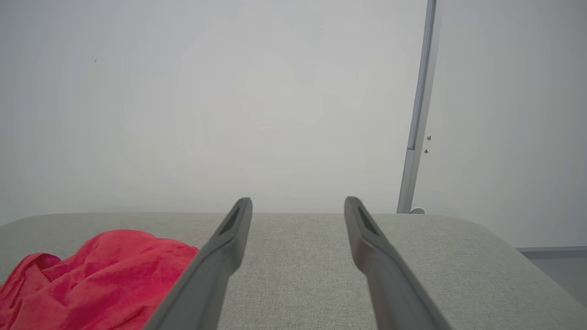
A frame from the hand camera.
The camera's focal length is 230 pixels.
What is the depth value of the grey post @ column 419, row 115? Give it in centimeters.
61 cm

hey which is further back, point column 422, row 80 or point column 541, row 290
Point column 422, row 80

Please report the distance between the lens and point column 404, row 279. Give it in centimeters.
6 cm

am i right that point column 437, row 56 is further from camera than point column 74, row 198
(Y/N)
N

